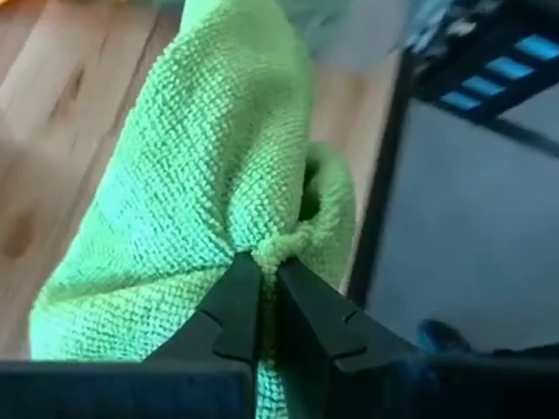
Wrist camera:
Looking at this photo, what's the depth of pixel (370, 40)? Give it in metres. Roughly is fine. approx. 0.41 meters
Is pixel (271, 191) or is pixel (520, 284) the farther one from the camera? pixel (520, 284)
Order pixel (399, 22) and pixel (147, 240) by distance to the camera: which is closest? pixel (147, 240)
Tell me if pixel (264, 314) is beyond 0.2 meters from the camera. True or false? false
